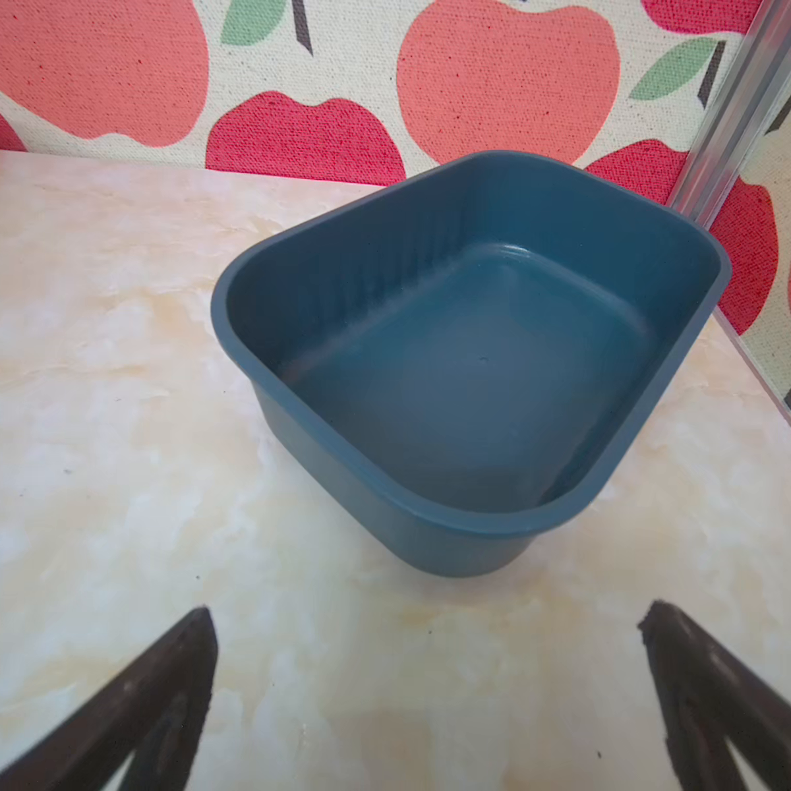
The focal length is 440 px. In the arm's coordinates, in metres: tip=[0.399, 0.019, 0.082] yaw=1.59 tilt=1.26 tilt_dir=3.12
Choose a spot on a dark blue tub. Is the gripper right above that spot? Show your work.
Dark blue tub: at (457, 333)
Spot straight below the gripper: (401, 708)
Error right in the image ≈ 0.026 m
Error up in the image ≈ 0.175 m
Image right, in the arm's axes = (cos(yaw), sin(yaw)) = (cos(1.59), sin(1.59)) = (-0.019, 1.000)
Image up, in the arm's axes = (-sin(yaw), cos(yaw)) = (-1.000, -0.019)
Move = error right × image right + error up × image up = 0.026 × (-0.019, 1.000) + 0.175 × (-1.000, -0.019) = (-0.175, 0.023) m
Goal = tip + move = (0.399, 0.019) + (-0.175, 0.023) = (0.224, 0.042) m
Length of the move = √((-0.175)² + 0.023²) = 0.177 m
Lined up (within 0.02 m)? 0.177 ≥ 0.02, so no
